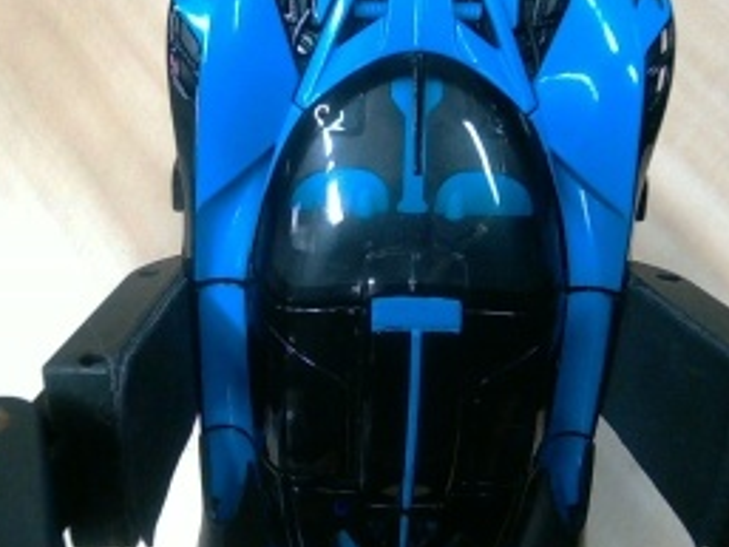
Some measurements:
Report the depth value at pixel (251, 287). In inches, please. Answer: roughly 3.2 inches
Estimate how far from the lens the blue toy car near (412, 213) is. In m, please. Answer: roughly 0.077 metres
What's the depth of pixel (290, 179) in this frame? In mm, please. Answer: roughly 78 millimetres
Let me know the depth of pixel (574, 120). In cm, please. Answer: roughly 7.9 centimetres
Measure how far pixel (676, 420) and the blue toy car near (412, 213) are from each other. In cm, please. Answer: roughly 4.1 centimetres
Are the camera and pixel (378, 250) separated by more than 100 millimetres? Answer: no
